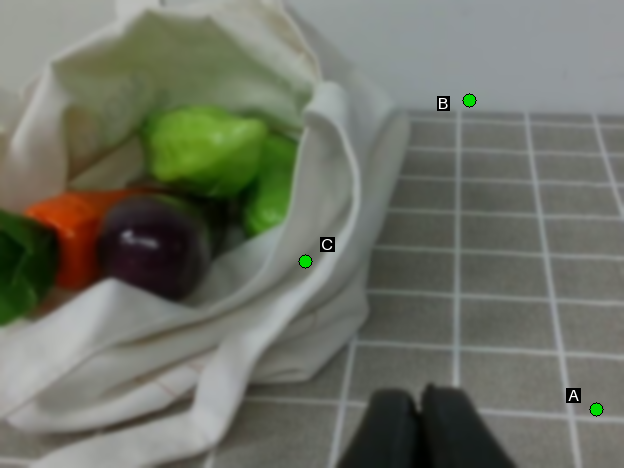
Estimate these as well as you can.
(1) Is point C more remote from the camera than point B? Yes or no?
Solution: no
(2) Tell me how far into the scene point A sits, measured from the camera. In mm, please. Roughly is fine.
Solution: approx. 347 mm
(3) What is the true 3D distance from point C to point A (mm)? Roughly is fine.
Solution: approx. 144 mm
